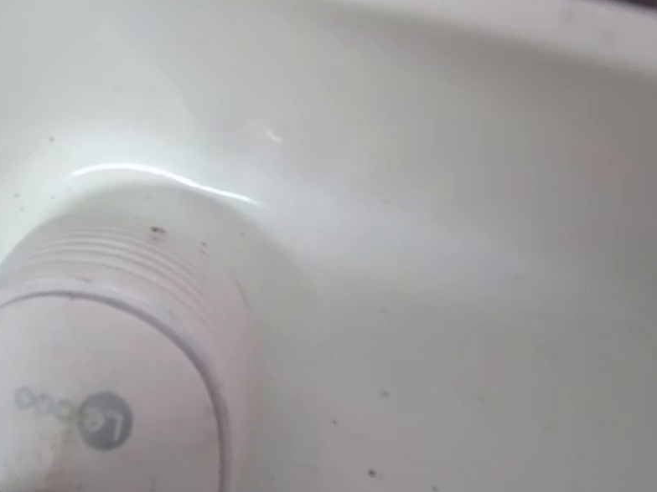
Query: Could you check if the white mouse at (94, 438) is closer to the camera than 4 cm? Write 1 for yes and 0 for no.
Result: 0
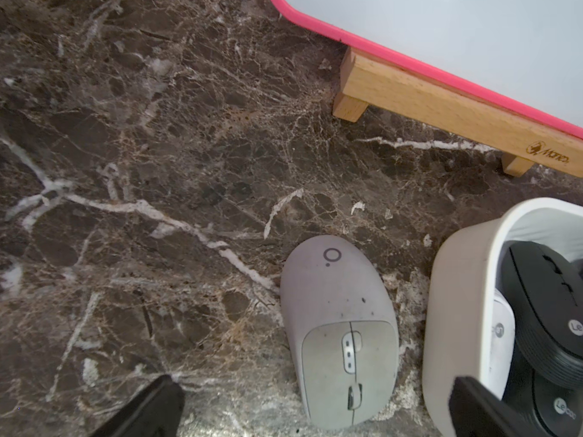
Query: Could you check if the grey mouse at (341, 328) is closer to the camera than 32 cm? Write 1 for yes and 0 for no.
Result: 1
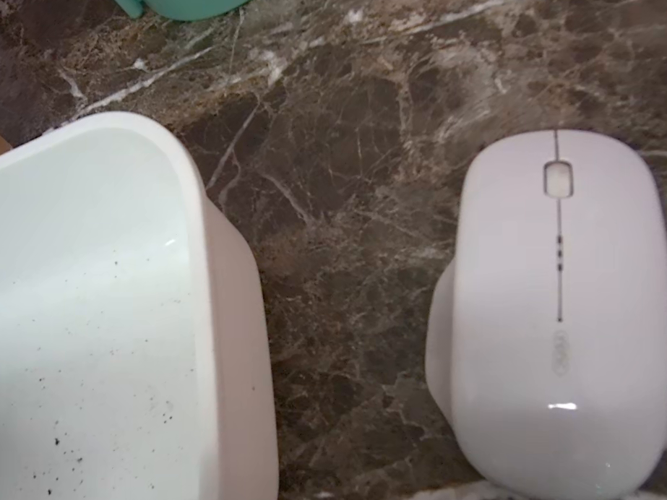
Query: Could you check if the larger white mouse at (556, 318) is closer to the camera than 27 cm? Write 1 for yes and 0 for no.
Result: 1
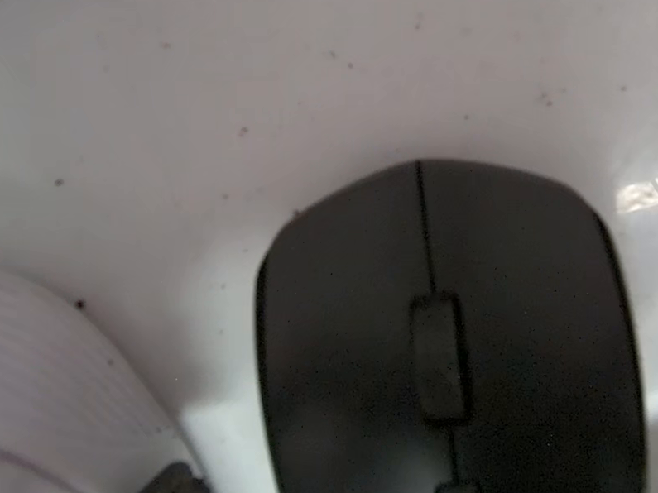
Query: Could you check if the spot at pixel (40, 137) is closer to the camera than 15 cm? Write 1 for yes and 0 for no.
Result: 1
